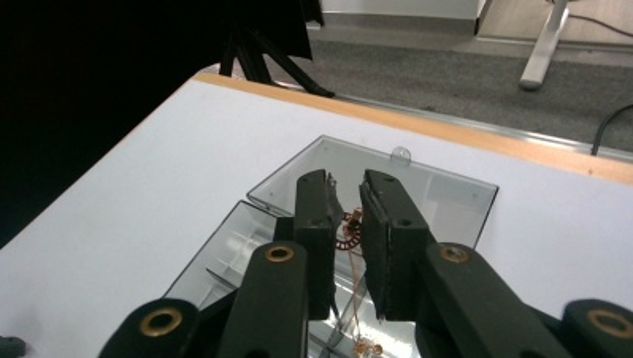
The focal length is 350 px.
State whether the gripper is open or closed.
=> The gripper is nearly closed, with only a narrow gap between its fingers.
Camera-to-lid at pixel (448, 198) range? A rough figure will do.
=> 30 centimeters.
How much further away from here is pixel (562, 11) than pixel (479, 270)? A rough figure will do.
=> 124 centimeters.
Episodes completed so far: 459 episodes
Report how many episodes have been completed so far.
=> 459 episodes
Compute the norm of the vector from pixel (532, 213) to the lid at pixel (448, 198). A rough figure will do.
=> 7 centimeters.
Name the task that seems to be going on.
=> Handling small jewelry at a clear box
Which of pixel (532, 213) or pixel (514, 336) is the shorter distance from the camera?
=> Pixel (514, 336).
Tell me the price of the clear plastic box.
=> Can't tell from the photo
